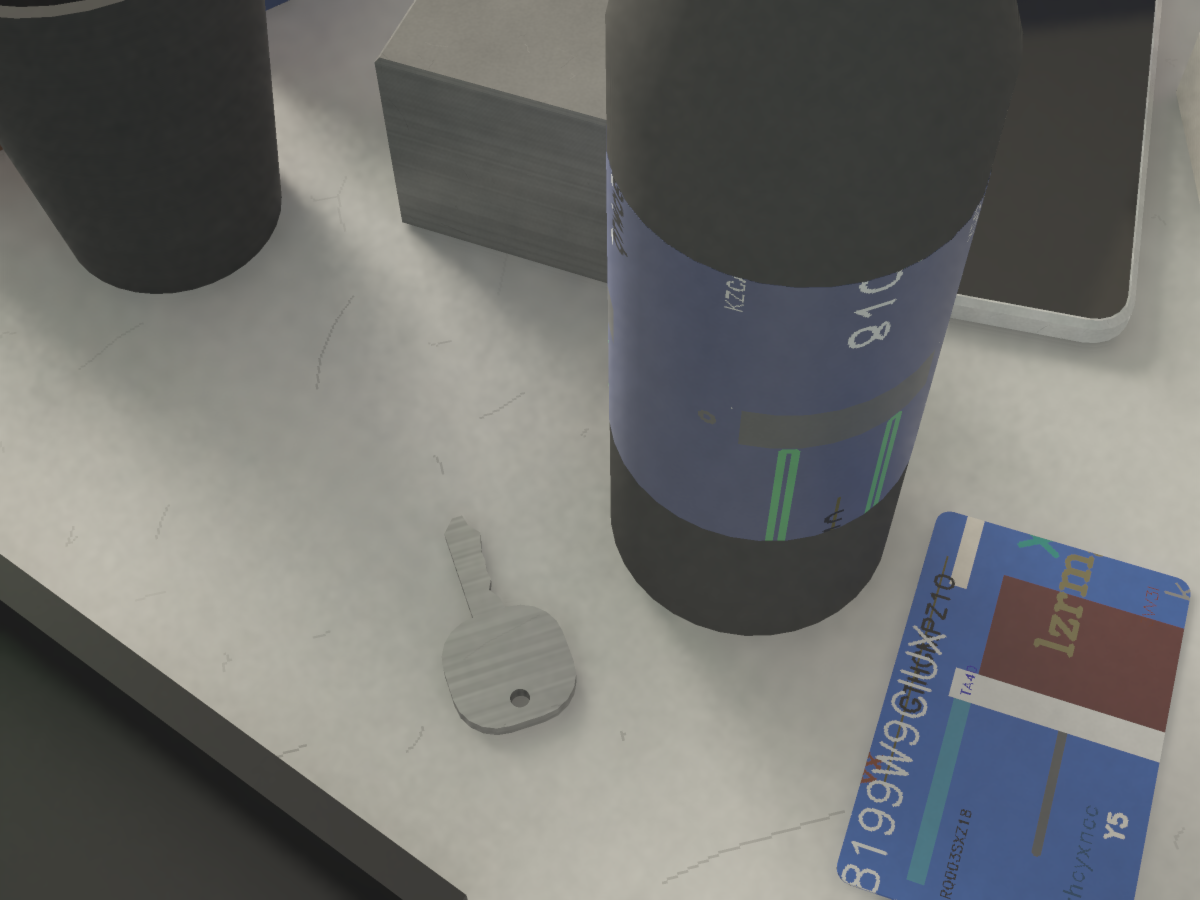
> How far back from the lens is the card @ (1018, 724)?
32.0 cm.
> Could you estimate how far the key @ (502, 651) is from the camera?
32.7 cm.
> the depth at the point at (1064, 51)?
41.1 cm.
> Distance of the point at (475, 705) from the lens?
32.0 cm.
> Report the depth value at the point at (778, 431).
26.7 cm.
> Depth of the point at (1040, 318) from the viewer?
36.6 cm.
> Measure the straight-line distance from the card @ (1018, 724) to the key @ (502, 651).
10.4 cm.
